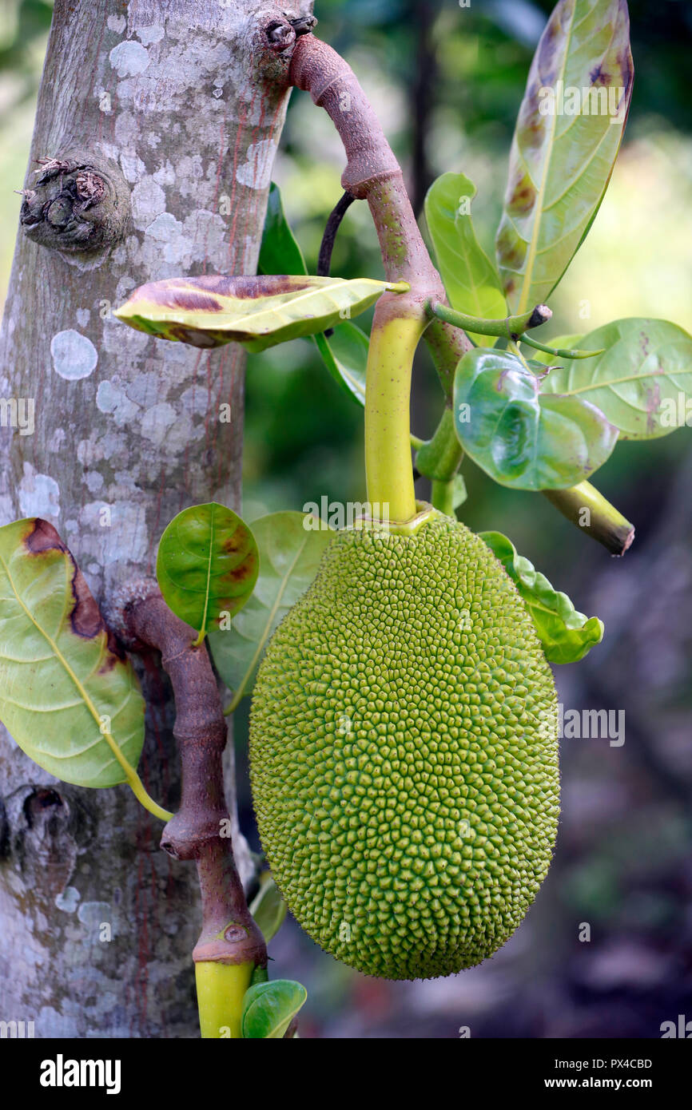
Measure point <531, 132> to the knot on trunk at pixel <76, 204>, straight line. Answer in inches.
About 10.2 inches.
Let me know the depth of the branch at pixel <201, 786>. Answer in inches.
About 27.7 inches.
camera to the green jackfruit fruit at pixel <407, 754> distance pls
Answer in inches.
About 25.1 inches.
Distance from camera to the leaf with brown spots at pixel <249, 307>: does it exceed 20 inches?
Yes.
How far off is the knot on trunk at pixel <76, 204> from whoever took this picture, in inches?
About 27.3 inches.
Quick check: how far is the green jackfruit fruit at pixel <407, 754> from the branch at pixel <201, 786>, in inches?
About 5.2 inches.
